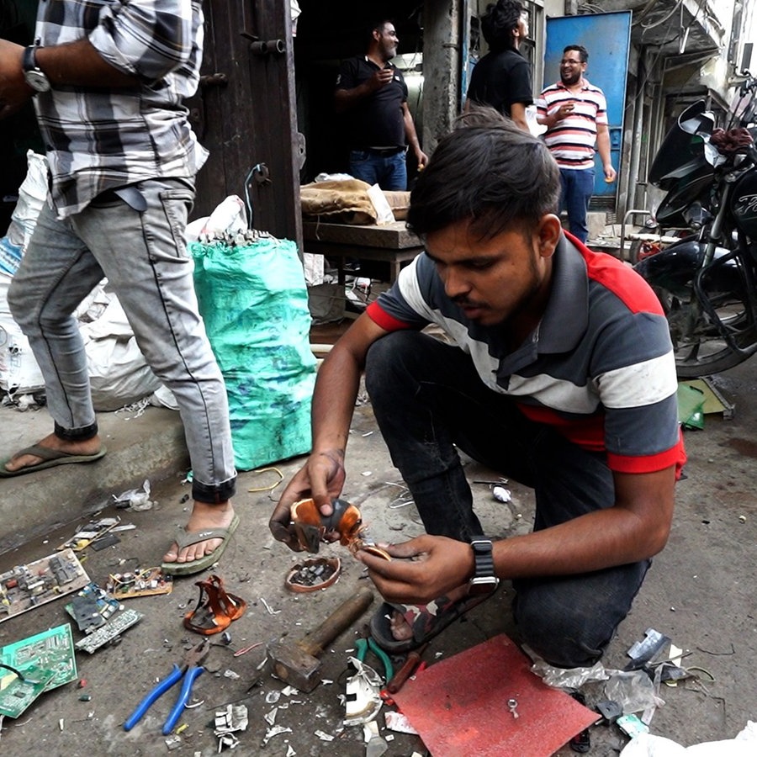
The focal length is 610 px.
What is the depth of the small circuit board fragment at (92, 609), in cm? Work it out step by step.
Edge pixels: (77, 628), (116, 599)
Actual span across the line of sight ≈ 14.9 cm
Span in pixels = √((116 − 77)² + (628 − 599)²) = 49 px
Distance from the camera = focal length × actual span ÷ span in pixels = 610 × 14.9 ÷ 49 = 185.5 cm
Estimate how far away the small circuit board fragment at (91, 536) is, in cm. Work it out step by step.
Edge pixels: (67, 547), (114, 517)
Actual span across the line of sight ≈ 21.1 cm
Span in pixels = √((114 − 67)² + (547 − 517)²) = 56 px
Distance from the camera = focal length × actual span ÷ span in pixels = 610 × 21.1 ÷ 56 = 229.8 cm
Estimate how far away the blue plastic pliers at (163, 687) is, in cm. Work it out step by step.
Edge pixels: (199, 645), (133, 727)
Actual span across the line of sight ≈ 27.9 cm
Span in pixels = √((199 − 133)² + (727 − 645)²) = 105 px
Distance from the camera = focal length × actual span ÷ span in pixels = 610 × 27.9 ÷ 105 = 162.1 cm
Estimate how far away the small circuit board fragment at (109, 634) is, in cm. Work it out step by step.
Edge pixels: (81, 651), (137, 611)
Actual span across the line of sight ≈ 20.3 cm
Span in pixels = √((137 − 81)² + (651 − 611)²) = 69 px
Distance from the camera = focal length × actual span ÷ span in pixels = 610 × 20.3 ÷ 69 = 179.5 cm
